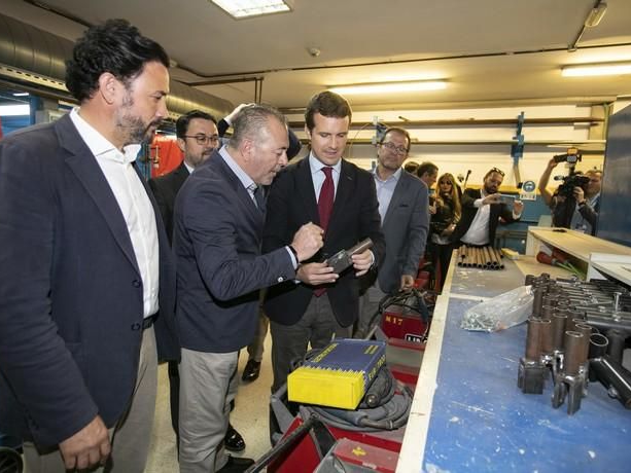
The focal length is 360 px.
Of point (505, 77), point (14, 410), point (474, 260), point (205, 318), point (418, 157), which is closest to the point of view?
point (14, 410)

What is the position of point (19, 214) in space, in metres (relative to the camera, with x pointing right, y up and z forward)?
(-0.62, 0.05, 0.78)

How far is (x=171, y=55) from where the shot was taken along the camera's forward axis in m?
4.40

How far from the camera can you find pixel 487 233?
4.19m

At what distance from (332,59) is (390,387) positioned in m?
4.00

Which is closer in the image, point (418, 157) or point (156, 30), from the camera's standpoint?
point (156, 30)

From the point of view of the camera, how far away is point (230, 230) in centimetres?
122

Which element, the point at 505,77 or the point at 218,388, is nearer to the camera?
the point at 218,388

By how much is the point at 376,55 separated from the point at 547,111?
342 centimetres

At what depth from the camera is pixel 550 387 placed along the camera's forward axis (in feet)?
3.43

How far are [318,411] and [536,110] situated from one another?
6351 mm

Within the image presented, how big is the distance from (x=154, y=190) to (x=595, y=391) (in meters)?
2.21

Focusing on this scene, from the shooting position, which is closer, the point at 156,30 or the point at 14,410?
the point at 14,410

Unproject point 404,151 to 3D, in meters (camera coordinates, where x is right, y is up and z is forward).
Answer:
(0.64, 0.61, 2.60)

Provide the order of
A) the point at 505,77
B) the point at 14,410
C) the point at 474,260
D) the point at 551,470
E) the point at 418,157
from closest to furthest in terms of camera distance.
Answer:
the point at 551,470
the point at 14,410
the point at 474,260
the point at 505,77
the point at 418,157

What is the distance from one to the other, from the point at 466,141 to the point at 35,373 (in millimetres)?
6304

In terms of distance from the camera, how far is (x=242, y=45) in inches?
160

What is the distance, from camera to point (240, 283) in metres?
1.18

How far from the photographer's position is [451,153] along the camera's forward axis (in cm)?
626

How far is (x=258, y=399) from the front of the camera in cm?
246

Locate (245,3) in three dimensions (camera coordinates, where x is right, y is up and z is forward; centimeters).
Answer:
(-59, 198, 312)

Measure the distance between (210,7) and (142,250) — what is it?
9.87 ft

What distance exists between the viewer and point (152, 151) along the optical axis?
4.75 m
